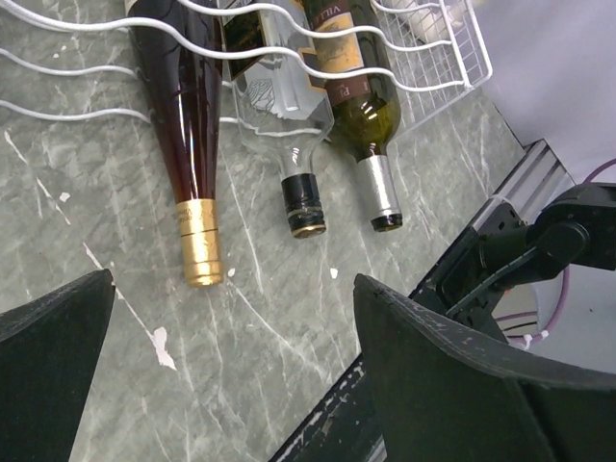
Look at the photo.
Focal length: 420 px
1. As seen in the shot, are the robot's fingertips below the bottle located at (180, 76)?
yes
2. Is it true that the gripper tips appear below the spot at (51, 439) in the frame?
no
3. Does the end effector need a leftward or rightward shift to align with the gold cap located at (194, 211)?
left
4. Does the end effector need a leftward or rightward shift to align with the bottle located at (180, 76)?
left
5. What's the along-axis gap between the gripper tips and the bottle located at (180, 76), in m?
0.203
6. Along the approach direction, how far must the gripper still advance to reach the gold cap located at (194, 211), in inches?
4.8
